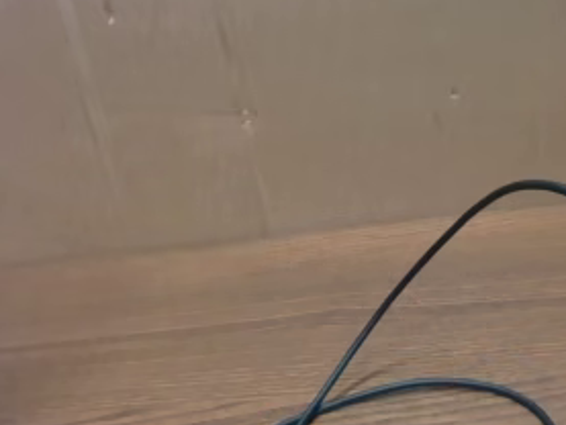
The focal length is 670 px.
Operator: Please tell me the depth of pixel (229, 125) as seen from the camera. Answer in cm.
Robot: 63.8 cm
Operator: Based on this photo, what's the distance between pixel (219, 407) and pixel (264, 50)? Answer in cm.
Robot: 32.3 cm
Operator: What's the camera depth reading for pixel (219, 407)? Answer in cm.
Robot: 42.6 cm
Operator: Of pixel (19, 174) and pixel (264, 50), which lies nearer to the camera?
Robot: pixel (264, 50)
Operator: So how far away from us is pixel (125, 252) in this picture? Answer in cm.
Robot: 70.8 cm
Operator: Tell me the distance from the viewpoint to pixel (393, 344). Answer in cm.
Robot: 44.4 cm
